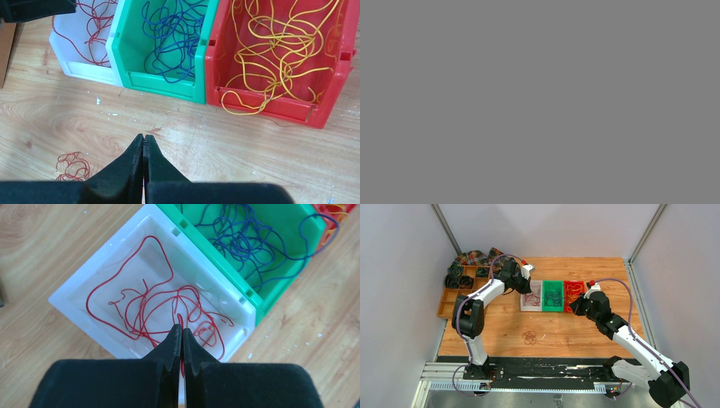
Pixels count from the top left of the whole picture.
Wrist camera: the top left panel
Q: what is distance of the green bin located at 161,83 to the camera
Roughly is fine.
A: Relative to the camera, the green bin located at 161,83 sits at a depth of 30 cm.
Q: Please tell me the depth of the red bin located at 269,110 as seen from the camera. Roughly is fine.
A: The range from the camera to the red bin located at 269,110 is 26 cm.
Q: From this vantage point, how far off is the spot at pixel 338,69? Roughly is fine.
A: The camera is separated from the spot at pixel 338,69 by 21 cm.
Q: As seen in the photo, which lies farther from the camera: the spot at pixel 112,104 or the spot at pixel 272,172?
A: Between the spot at pixel 272,172 and the spot at pixel 112,104, the one that lies farther from the camera is the spot at pixel 112,104.
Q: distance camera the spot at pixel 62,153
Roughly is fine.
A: The distance between the lens and the spot at pixel 62,153 is 40 cm.
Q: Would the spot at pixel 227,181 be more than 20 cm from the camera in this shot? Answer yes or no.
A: yes
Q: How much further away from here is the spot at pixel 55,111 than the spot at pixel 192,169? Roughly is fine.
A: Along the optical axis, the spot at pixel 55,111 is offset behind the spot at pixel 192,169 by 11 cm.
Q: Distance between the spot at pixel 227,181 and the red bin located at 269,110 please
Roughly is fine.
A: The segment joining the spot at pixel 227,181 and the red bin located at 269,110 has a length of 10 cm.
